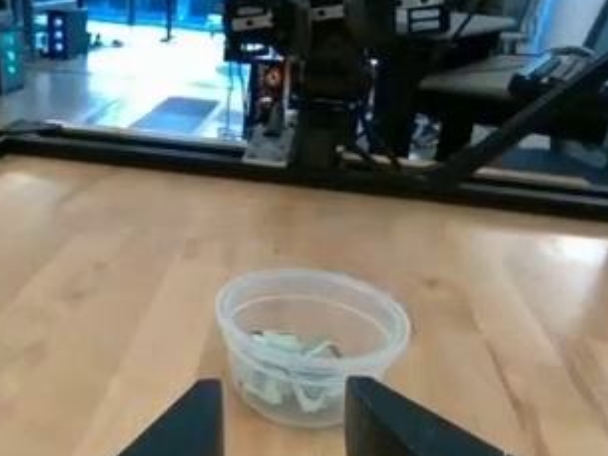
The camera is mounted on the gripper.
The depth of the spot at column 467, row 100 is 1.147 meters.
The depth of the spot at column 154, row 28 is 4.801 meters.
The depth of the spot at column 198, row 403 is 0.091 meters.
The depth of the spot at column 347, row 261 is 0.563 meters.
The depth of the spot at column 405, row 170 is 0.765 meters.
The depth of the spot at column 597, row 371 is 0.443 meters.
